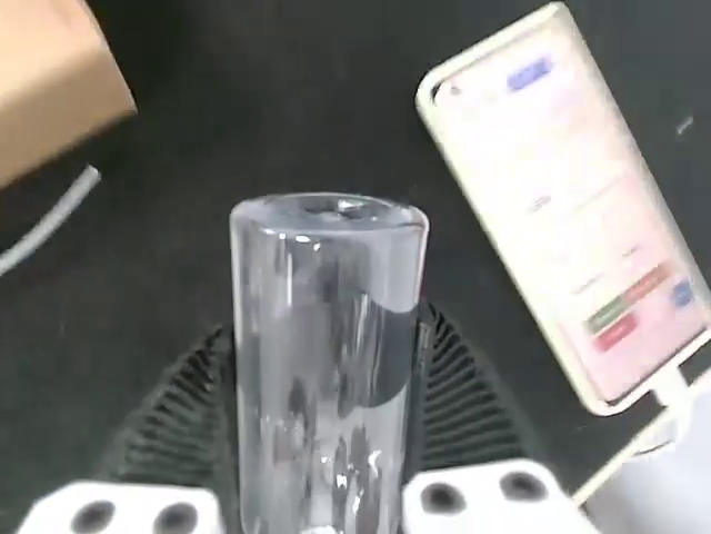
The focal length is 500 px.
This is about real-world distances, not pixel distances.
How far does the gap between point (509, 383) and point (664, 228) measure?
95 millimetres

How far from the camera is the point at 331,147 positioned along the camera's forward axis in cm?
19.0

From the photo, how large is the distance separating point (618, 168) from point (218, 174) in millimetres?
162

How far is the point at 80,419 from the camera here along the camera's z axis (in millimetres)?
172

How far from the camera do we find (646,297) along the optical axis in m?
0.216

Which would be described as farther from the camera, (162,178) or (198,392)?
(162,178)

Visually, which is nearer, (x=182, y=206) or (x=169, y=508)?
(x=169, y=508)

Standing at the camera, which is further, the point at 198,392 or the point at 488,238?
the point at 488,238

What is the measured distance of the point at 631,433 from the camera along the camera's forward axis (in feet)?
0.740

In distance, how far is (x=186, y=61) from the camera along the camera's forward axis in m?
0.176

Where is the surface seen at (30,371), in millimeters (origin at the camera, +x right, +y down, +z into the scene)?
(-106, 36, 168)

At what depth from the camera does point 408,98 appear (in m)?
0.195

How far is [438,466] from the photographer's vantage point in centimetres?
8.4

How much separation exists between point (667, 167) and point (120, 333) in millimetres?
231

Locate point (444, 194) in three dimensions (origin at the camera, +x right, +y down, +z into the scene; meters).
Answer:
(0.038, -0.027, 0.201)

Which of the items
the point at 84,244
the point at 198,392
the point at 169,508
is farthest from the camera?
the point at 84,244

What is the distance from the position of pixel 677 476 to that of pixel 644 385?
5.4 centimetres

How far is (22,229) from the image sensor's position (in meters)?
0.166

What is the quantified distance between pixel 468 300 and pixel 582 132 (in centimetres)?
8.3

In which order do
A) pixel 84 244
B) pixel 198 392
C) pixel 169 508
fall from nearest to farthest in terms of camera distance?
pixel 169 508, pixel 198 392, pixel 84 244

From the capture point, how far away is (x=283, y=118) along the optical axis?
0.185 m

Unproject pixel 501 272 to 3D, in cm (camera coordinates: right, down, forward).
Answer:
(6.3, 0.4, 20.8)
